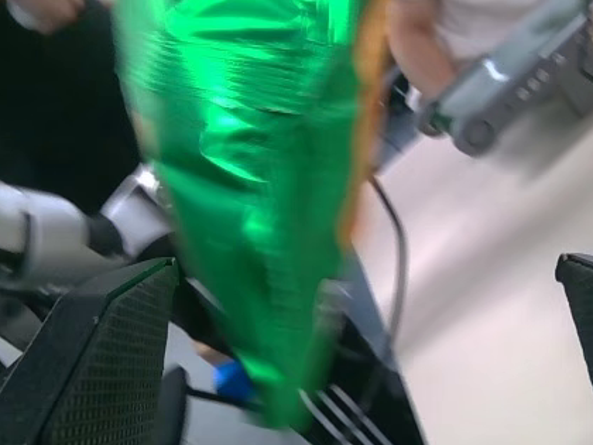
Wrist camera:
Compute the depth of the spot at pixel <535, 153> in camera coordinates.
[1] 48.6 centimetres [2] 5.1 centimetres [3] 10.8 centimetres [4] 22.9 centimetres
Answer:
1
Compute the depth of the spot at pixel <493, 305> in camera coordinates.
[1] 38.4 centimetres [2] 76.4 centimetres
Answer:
1
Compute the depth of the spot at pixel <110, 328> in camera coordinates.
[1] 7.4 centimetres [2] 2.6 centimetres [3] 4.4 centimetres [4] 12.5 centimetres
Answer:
1
